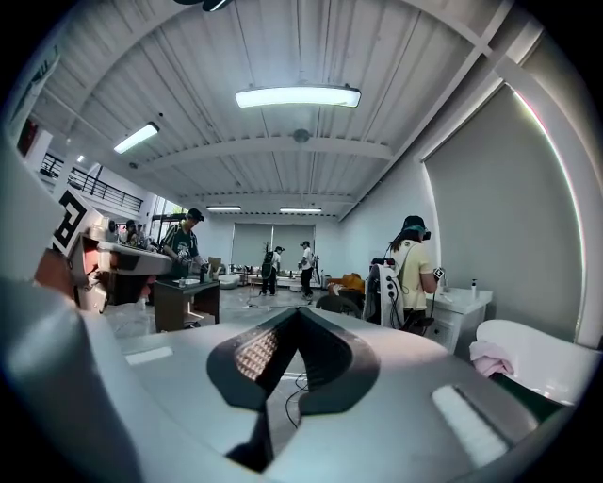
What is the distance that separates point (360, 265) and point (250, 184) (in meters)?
3.48

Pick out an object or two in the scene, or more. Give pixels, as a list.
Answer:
- cloth (492, 358)

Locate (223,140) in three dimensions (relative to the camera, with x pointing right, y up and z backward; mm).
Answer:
(-1196, 1545, -1814)

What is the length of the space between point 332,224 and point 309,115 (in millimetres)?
3978

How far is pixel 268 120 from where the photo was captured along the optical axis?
60.66 inches

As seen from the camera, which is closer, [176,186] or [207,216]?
[176,186]

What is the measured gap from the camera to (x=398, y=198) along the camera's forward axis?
2048 mm

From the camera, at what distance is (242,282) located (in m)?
5.04

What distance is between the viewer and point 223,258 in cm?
489.9

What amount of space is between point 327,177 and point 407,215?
69.90 inches

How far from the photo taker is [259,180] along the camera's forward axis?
10.225ft

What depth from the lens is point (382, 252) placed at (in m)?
2.51

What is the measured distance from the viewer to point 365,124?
1520 mm

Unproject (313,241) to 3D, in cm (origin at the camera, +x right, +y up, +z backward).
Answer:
(47.8, -8.3, -517.5)

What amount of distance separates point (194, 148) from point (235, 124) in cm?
93.7

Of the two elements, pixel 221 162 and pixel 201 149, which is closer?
pixel 201 149

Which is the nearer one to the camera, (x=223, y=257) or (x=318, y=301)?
(x=318, y=301)

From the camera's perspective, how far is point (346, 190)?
11.159 feet
